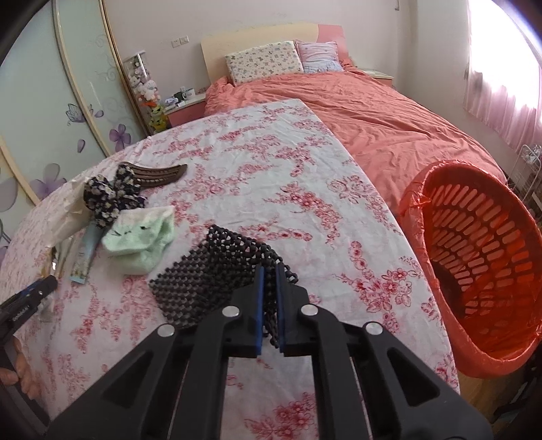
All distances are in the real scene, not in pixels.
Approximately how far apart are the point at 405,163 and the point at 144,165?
0.703 meters

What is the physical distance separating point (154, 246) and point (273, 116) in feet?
0.891

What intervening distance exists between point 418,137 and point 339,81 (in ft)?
3.242

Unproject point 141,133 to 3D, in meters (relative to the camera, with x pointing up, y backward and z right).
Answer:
(0.953, -1.809, -1.394)

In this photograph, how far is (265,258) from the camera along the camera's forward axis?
0.124 m

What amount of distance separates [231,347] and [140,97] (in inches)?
91.35

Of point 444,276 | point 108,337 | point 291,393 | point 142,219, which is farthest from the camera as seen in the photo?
point 444,276

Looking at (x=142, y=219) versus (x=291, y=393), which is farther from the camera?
(x=142, y=219)

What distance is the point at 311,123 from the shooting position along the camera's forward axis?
0.278 meters

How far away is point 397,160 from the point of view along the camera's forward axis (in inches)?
22.26

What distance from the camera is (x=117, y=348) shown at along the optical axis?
0.108 m

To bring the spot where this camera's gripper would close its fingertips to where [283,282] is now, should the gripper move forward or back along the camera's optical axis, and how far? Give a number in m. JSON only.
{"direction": "back", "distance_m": 0.036}

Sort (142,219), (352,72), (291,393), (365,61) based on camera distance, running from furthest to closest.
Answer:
(365,61)
(352,72)
(142,219)
(291,393)

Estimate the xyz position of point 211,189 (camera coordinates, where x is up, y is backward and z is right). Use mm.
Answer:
(33, -208, -60)

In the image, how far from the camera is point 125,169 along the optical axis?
191mm

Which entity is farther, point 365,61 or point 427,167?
point 365,61

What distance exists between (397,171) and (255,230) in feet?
1.871

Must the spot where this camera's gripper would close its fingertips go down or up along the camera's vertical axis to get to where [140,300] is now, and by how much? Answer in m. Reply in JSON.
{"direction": "down", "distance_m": 0.027}

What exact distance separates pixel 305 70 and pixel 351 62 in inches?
24.03

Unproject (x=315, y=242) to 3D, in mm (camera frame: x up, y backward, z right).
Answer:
(-16, -150, 34)

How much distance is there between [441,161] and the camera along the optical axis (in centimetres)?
19.7

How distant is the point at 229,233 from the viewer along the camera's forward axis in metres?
0.137

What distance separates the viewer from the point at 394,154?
584mm

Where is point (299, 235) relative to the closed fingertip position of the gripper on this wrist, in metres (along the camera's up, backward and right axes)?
(0.026, -0.027, 0.021)

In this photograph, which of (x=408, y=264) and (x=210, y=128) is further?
(x=210, y=128)

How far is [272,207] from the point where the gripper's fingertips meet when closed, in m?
0.069

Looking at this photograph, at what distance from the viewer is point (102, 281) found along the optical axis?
0.497ft
